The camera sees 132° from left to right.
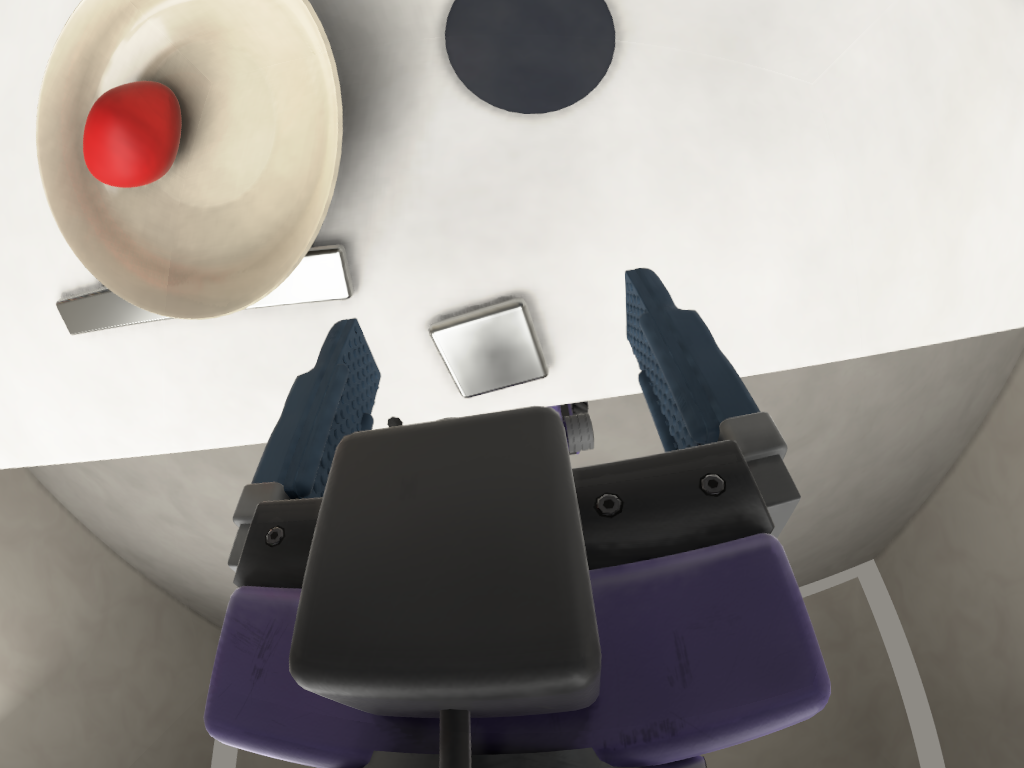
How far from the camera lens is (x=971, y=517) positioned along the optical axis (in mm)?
1828

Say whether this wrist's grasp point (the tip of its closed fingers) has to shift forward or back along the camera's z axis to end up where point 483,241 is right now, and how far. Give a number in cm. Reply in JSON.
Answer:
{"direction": "forward", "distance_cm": 5.2}

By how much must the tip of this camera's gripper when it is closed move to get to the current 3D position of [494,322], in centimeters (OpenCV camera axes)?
(-0.3, -1.1, 7.2)

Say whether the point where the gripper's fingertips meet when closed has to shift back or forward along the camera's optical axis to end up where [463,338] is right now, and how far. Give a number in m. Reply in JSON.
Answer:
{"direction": "forward", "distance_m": 0.078}

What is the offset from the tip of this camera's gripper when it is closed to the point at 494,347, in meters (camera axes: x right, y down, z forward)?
(-0.003, 0.001, 0.083)

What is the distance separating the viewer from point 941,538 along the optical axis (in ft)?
6.977

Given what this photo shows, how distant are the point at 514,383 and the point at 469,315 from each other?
2.01 inches

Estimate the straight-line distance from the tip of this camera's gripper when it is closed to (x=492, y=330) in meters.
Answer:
0.076

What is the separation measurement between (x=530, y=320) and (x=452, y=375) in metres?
0.056

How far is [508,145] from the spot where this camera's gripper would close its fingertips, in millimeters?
87

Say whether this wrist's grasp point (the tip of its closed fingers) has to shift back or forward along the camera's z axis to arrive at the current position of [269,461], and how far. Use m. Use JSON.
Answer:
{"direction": "back", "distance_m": 0.055}

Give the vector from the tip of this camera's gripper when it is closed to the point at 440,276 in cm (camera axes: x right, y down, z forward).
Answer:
(-3.0, -3.3, 6.3)

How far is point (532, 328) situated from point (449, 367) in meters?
0.052

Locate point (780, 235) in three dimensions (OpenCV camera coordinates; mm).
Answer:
(149, -83, 207)

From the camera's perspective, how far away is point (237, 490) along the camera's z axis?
1.688m

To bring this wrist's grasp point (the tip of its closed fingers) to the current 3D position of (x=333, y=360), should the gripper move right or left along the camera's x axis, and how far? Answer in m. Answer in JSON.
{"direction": "left", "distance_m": 0.050}

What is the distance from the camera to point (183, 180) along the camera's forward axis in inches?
6.39

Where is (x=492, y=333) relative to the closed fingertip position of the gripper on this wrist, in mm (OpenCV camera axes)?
(-4, -5, 77)

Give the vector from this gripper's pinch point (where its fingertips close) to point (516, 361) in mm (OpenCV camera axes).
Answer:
(9, 9, 90)

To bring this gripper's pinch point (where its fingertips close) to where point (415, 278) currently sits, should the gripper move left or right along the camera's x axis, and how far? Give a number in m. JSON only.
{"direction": "left", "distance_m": 0.043}
